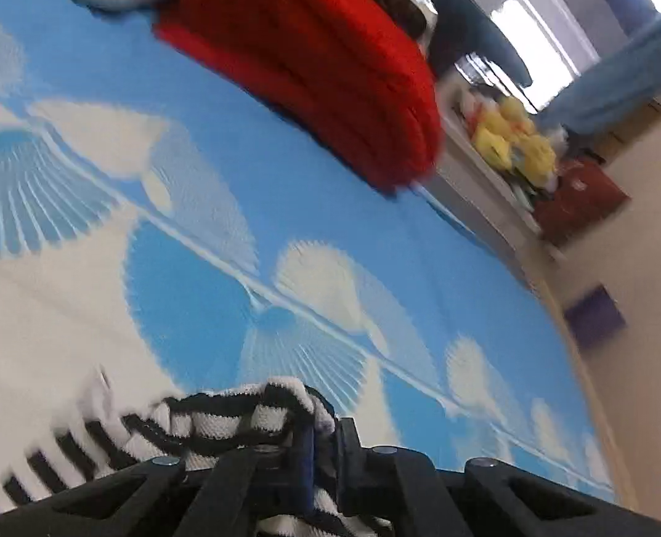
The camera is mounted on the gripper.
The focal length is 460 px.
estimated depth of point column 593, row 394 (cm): 115.9
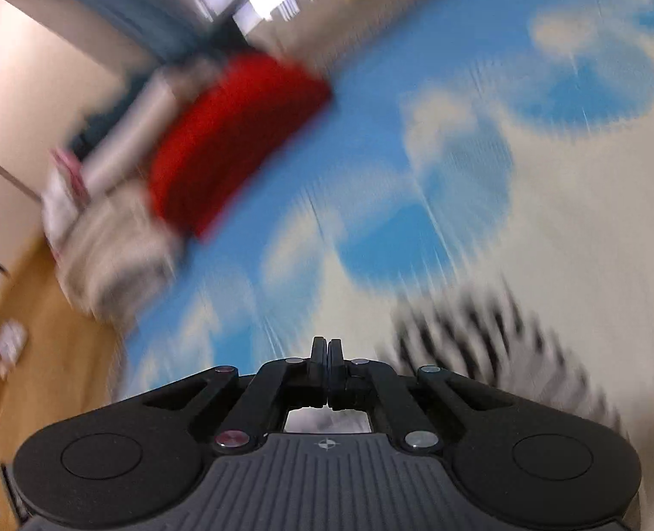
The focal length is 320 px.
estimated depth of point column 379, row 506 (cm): 3.9
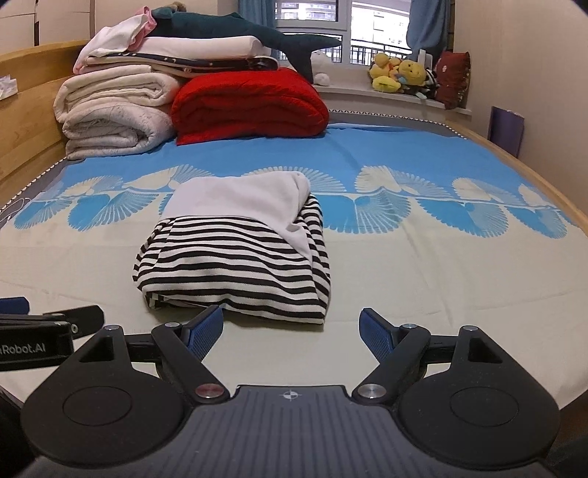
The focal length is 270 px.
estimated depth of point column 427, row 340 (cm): 7.8
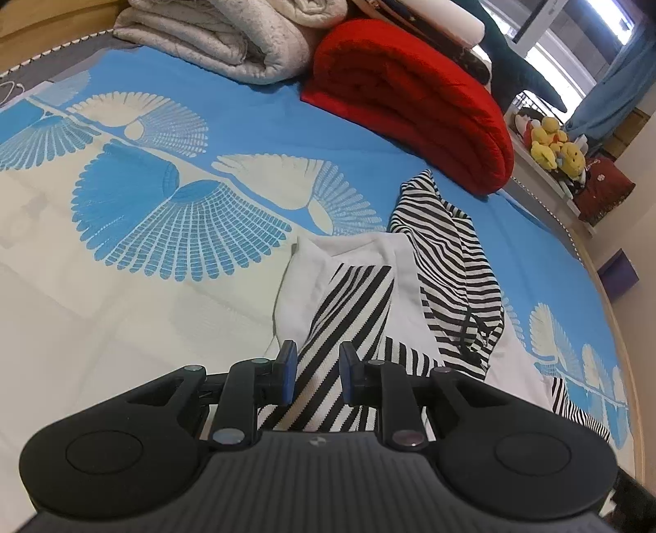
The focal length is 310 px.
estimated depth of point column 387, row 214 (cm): 47.0
